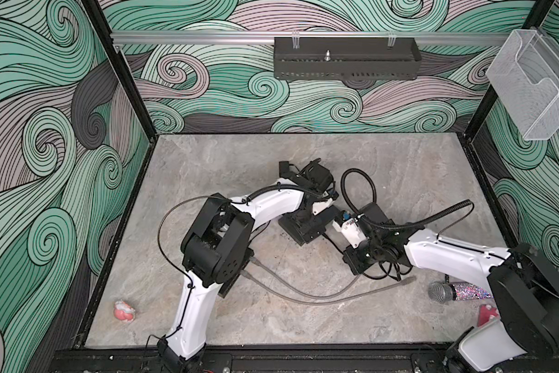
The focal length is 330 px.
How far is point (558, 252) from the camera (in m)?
0.87
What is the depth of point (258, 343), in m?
0.79
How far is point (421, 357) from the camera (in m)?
0.76
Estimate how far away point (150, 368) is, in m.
0.75
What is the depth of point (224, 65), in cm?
107.4
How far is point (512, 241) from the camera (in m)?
1.02
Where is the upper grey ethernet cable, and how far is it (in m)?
(285, 281), 0.886 m
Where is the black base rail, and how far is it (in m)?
(213, 370), 0.754 m
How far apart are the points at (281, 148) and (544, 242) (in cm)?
84.0
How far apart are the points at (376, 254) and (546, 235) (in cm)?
53.6
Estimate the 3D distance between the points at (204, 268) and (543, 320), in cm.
49.2
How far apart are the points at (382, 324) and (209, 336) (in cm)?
41.9
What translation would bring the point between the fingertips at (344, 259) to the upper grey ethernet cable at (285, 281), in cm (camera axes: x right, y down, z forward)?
-15.9, 5.6, -1.3
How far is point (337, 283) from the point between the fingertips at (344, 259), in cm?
6.6
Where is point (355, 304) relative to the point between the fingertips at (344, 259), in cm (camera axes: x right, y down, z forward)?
2.0, 10.2, -4.9
